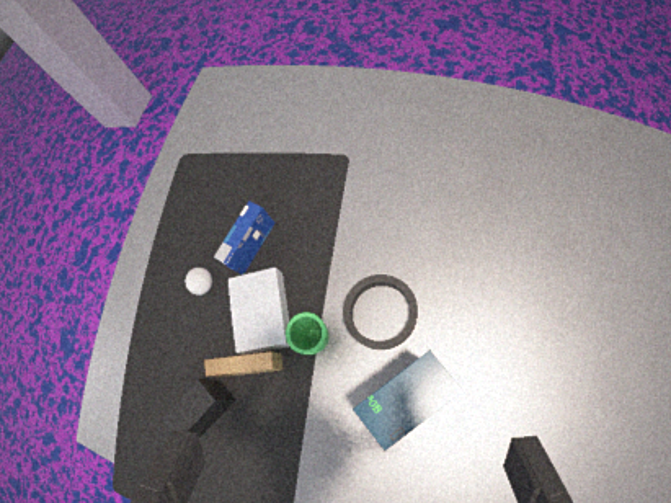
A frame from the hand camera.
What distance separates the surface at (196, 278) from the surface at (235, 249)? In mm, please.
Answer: 77
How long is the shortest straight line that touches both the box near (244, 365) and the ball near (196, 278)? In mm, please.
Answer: 99
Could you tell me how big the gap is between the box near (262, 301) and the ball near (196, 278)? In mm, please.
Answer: 34
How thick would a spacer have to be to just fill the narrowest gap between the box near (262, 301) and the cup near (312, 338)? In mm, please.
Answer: 10
